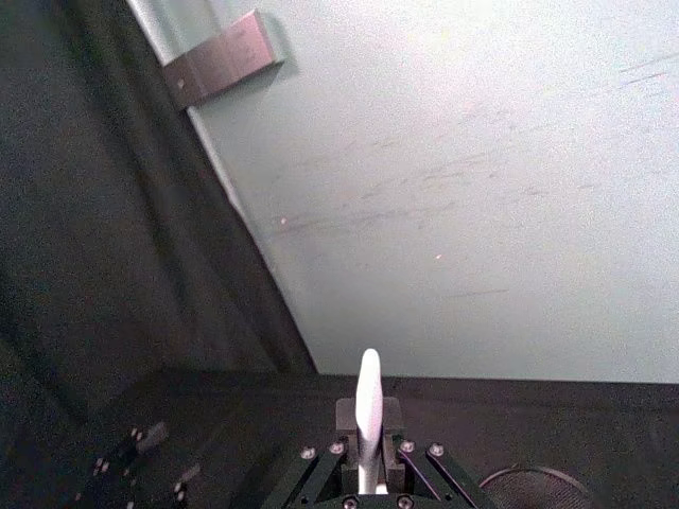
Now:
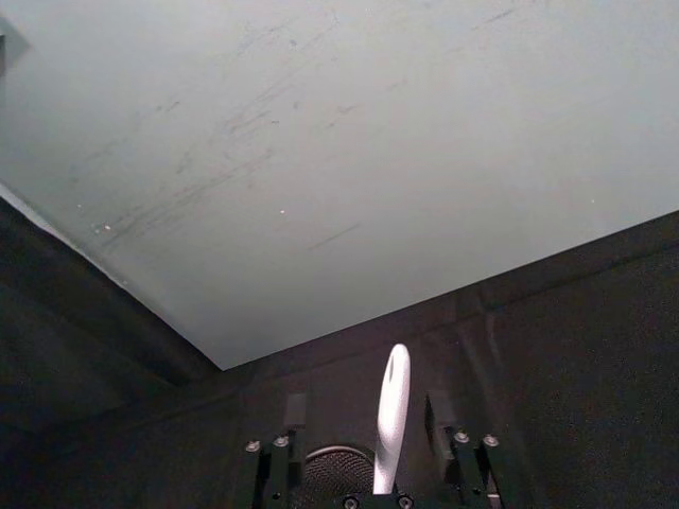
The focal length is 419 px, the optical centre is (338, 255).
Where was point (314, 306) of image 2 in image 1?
[427, 348]
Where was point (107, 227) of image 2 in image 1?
[283, 221]
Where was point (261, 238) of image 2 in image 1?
[409, 273]
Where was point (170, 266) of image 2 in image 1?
[318, 269]
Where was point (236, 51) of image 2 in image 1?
[460, 119]
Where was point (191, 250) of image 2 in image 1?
[343, 262]
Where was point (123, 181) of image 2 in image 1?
[315, 190]
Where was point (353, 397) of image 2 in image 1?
[502, 438]
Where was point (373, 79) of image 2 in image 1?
[571, 175]
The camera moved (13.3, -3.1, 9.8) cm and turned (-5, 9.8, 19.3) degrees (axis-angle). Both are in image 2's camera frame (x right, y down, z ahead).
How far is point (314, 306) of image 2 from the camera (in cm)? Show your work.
In image 1: (427, 348)
Lens distortion: small
Corrected for the turn = (427, 348) rotated by (5, -9.8, -19.3) degrees = (373, 288)
Disparity in x = 373 - 314 = 59 px
Pixels from centre = 373 - 338 = 35 px
Depth = (focal length · move right - pixels from centre · move ahead) / disparity = (419 · 13.3 - 35 · 9.8) / 59 = (5572.7 - 343) / 59 = 5229.7 / 59 = 88.6 cm
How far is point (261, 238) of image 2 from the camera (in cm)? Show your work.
In image 1: (409, 273)
Lens distortion: small
Corrected for the turn = (409, 273) rotated by (5, -9.8, -19.3) degrees = (334, 225)
Disparity in x = 334 - 261 = 73 px
Pixels from centre = 334 - 338 = -4 px
Depth = (focal length · move right - pixels from centre · move ahead) / disparity = (419 · 13.3 - (-4) · 9.8) / 73 = (5572.7 - (-39.2)) / 73 = 5611.9 / 73 = 76.9 cm
